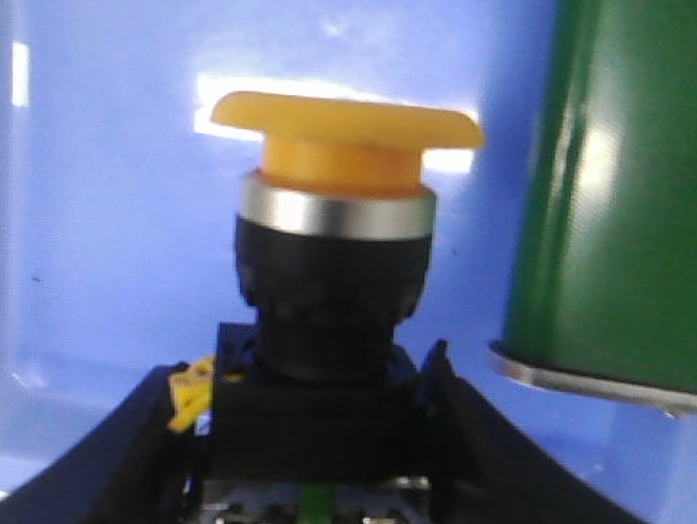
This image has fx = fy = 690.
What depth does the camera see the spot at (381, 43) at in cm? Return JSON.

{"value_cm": 22.8}

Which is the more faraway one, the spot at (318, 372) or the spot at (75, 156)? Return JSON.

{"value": "spot at (75, 156)"}

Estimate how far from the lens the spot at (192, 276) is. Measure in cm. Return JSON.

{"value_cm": 24.8}

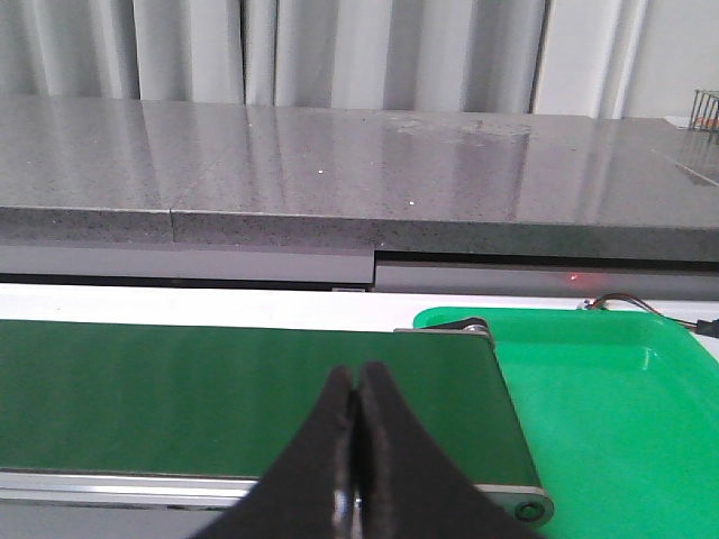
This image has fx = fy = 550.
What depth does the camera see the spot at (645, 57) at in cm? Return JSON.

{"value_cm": 111.2}

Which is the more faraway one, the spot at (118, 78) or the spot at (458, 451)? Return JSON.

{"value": "spot at (118, 78)"}

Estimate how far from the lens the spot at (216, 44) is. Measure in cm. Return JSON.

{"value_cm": 109.6}

